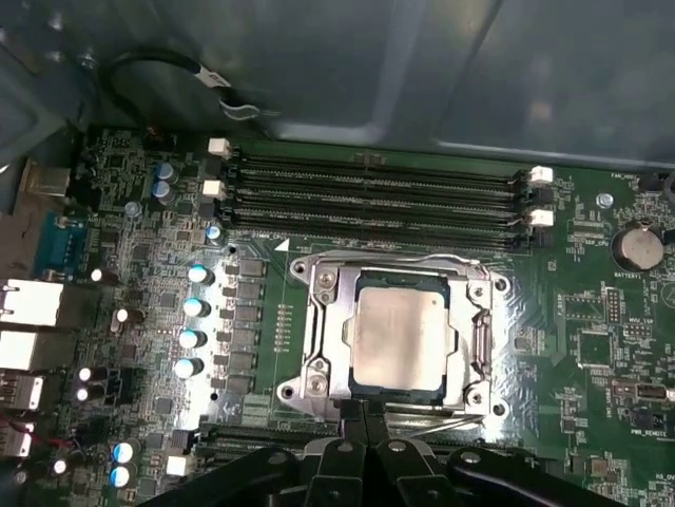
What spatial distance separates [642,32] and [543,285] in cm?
10.9

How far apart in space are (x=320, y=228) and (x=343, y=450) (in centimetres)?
10.8

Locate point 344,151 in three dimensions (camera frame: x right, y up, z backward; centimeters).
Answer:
(0.5, 5.2, -20.6)

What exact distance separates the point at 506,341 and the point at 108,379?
175 millimetres

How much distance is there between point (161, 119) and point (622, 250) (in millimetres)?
226

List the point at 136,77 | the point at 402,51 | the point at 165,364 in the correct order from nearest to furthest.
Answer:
the point at 402,51, the point at 136,77, the point at 165,364

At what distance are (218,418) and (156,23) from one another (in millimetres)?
155

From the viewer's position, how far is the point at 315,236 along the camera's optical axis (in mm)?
198

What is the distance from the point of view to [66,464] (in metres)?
0.167

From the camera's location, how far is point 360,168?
0.668 ft

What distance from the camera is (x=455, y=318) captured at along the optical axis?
0.608ft

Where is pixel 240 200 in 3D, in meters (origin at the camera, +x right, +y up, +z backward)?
(-0.044, 0.027, -0.195)

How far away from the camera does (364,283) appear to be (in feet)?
0.627

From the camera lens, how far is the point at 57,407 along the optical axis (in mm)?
180

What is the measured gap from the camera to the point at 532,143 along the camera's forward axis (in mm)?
194

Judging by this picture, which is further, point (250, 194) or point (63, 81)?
point (250, 194)

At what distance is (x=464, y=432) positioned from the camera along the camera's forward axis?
182 millimetres

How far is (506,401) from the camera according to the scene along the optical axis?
0.611 feet

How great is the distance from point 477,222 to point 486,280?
2.8cm

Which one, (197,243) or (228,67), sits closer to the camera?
(228,67)

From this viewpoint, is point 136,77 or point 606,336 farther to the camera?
point 606,336

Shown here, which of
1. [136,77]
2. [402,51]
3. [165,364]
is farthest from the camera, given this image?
[165,364]

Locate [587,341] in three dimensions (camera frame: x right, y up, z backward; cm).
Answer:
(11.7, -3.9, -19.3)
